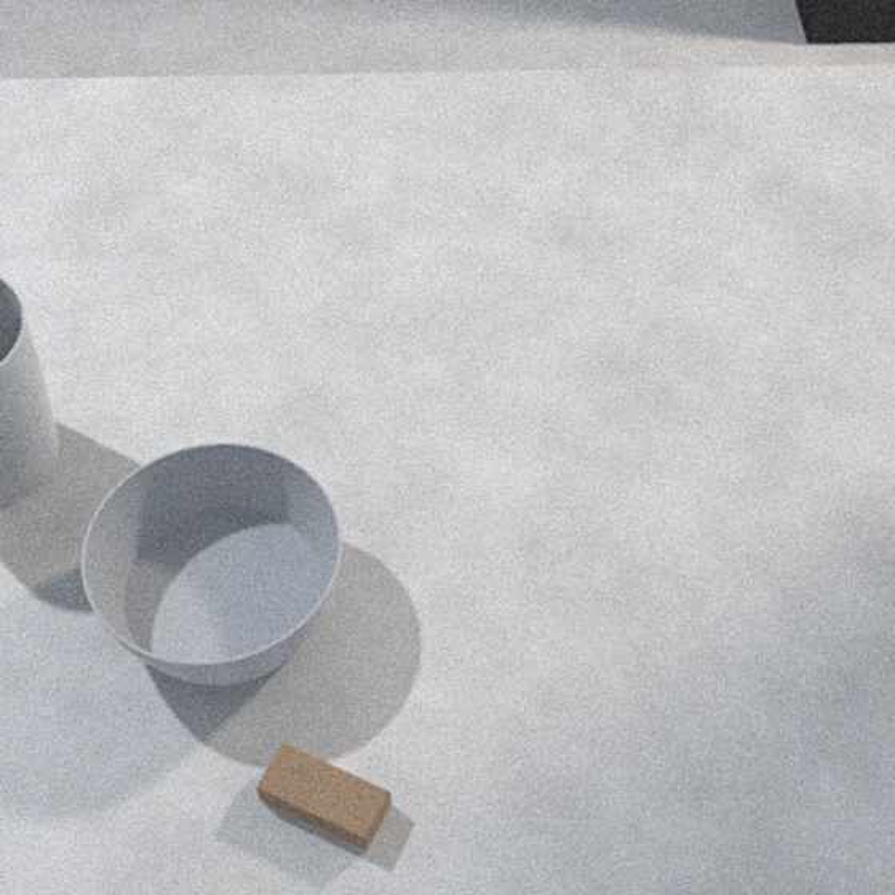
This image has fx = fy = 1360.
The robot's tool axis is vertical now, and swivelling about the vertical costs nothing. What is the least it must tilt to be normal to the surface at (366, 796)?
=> 0 degrees
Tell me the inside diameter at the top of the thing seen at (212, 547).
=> 11.1 centimetres
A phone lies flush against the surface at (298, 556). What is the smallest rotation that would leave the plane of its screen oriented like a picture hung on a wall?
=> 90 degrees
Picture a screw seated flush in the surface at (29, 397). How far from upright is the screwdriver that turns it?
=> 86 degrees
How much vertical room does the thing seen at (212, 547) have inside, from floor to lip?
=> 3.9 centimetres
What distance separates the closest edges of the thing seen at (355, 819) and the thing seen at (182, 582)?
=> 3.3 centimetres
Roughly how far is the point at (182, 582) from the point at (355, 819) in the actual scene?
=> 14.3 centimetres
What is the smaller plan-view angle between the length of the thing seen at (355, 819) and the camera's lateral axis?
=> 25 degrees
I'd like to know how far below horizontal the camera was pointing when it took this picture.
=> 54 degrees
